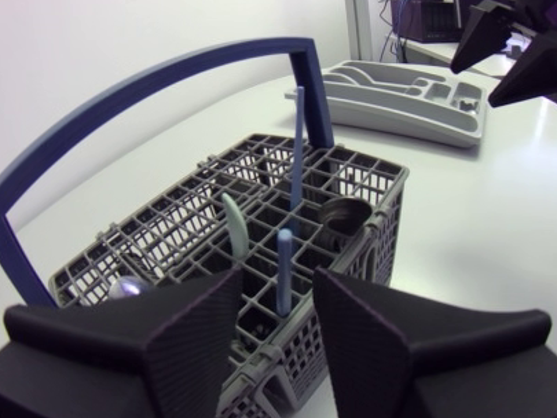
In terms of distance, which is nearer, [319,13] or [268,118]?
[268,118]

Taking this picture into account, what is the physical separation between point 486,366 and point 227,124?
64.3cm

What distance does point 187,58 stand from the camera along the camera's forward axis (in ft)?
0.42

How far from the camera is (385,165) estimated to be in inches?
7.92

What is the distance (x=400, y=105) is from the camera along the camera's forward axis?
510mm

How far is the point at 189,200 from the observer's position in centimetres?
22.2

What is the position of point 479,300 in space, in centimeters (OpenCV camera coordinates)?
(18.0, 8.4, 23.1)

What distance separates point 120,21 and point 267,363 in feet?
2.25

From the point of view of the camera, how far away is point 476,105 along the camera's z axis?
1.708 feet

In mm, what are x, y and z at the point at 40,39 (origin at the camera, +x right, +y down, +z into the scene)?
(-446, -311, 389)

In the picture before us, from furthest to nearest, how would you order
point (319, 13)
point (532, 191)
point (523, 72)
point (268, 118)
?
point (319, 13), point (268, 118), point (532, 191), point (523, 72)

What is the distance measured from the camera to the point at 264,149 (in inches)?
10.29

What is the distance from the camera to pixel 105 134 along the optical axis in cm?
57.6

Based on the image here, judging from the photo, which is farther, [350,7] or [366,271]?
[350,7]

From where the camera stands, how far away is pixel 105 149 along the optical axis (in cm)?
58.6

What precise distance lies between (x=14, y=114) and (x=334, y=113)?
599mm

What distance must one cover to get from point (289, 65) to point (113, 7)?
64.3 cm

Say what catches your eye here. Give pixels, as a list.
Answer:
- basket (362, 191)
